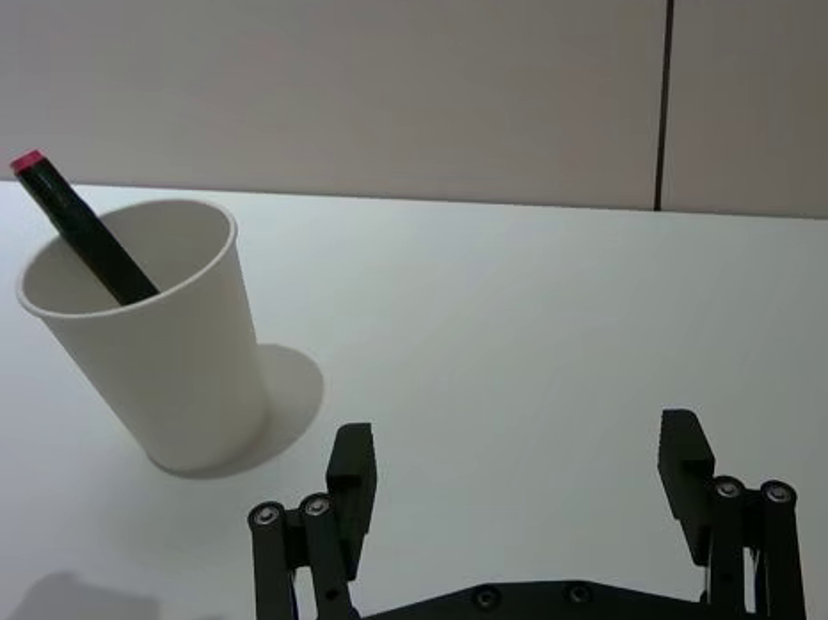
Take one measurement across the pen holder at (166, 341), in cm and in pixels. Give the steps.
Physical size ~ 7.9 cm
Edge pixels: (96, 389), (241, 269)
Size in pixels = sqrt((241 - 96)**2 + (389 - 269)**2) = 188 px
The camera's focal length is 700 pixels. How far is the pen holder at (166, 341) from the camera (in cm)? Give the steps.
Depth = focal length * physical size / size in pixels = 700 * 7.9 / 188 = 29.4 cm
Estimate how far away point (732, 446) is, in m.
0.337
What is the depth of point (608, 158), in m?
0.486
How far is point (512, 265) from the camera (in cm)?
46.2
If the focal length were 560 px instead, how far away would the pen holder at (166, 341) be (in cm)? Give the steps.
Depth = focal length * physical size / size in pixels = 560 * 7.9 / 188 = 23.5 cm
